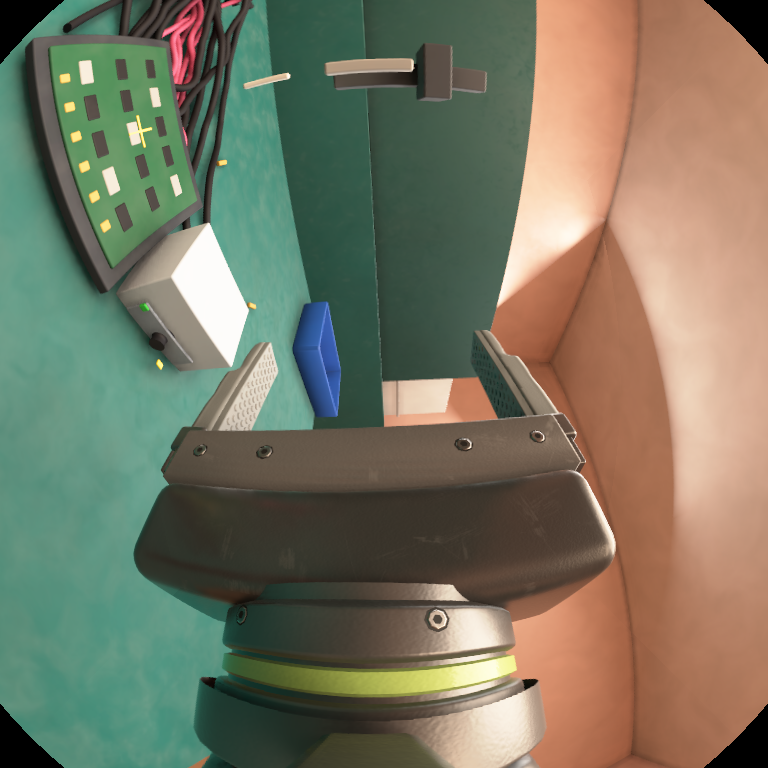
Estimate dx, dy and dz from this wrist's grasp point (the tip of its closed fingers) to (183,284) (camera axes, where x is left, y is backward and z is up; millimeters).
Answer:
(147, -24, 58)

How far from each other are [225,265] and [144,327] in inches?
3.91

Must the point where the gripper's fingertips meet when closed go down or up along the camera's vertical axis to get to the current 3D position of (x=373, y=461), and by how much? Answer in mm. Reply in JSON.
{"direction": "down", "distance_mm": 36}

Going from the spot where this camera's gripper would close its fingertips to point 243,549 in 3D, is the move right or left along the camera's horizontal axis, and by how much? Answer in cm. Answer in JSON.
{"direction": "left", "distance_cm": 2.1}

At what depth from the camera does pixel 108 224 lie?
0.132 metres

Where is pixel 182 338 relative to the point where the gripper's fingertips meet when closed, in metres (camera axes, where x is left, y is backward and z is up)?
(0.177, -0.067, 0.023)

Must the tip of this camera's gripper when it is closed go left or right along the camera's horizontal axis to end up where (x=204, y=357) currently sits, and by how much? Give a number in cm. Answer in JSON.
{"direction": "left", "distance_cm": 16.7}

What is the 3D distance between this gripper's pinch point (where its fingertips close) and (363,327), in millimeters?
950

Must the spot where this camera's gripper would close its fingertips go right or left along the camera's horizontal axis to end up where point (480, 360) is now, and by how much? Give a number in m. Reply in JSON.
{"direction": "right", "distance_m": 0.056}

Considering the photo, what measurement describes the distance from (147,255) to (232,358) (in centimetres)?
13.6

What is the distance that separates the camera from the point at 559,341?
93.54 inches

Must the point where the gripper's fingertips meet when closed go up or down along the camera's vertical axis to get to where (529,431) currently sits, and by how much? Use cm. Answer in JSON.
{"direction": "down", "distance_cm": 3.1}

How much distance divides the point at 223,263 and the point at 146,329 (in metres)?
0.097

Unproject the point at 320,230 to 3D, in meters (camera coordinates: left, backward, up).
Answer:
(0.186, -0.793, 0.451)

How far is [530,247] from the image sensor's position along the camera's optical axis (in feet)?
5.616

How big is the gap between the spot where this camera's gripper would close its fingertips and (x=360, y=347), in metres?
1.017

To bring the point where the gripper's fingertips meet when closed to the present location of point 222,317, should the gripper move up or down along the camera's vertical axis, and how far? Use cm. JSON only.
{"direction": "up", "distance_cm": 4.5}

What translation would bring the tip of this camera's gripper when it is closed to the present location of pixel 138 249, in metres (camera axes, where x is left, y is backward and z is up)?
(0.199, -0.013, 0.095)

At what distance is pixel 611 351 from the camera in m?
1.673

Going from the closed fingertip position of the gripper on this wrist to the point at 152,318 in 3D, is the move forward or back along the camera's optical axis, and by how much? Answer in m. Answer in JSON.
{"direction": "forward", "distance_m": 0.036}
